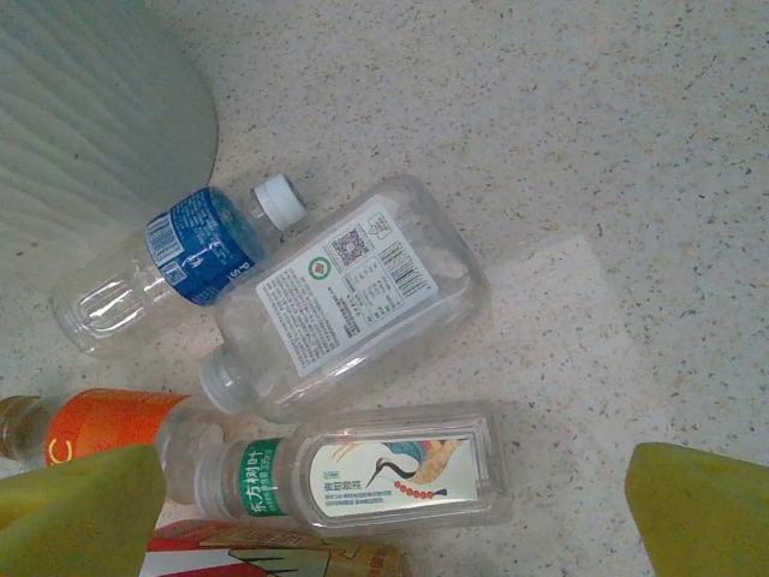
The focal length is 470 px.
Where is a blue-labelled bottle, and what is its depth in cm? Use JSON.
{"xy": [126, 295], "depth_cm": 27.2}
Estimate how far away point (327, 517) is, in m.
0.216
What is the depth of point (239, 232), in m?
0.273
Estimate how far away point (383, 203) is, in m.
0.250
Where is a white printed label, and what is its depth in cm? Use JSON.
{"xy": [362, 277], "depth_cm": 24.7}
